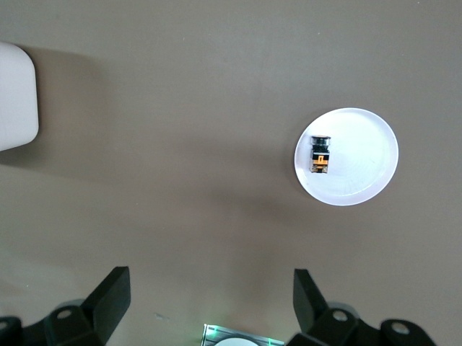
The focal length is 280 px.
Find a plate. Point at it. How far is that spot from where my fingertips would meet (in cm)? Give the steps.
Where the fingertips would meet: at (214, 275), depth: about 16.4 cm
Plate: at (363, 147), depth: about 51.8 cm
Forward = object depth - fingertip depth = 51.8 - 16.4 = 35.4 cm
Right of the fingertips: about 25.4 cm
Down from the fingertips: about -11.0 cm
Distance = sqrt(forward^2 + right^2 + down^2) = sqrt(35.4^2 + 25.4^2 + (-11.0)^2) = 44.9 cm
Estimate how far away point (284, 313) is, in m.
0.646
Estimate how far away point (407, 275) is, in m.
0.583
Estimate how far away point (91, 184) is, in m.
0.616
